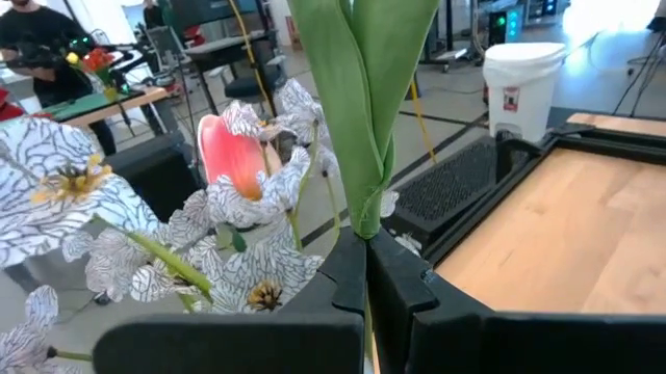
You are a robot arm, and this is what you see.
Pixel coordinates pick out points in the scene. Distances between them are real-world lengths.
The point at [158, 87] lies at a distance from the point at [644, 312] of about 8.4 ft.
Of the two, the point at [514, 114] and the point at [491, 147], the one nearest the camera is the point at [491, 147].
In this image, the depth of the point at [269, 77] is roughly 9.4 ft.
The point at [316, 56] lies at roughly 0.3 ft from the camera.
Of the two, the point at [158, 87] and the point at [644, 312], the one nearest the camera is the point at [644, 312].
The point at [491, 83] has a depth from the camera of 7.7 ft.
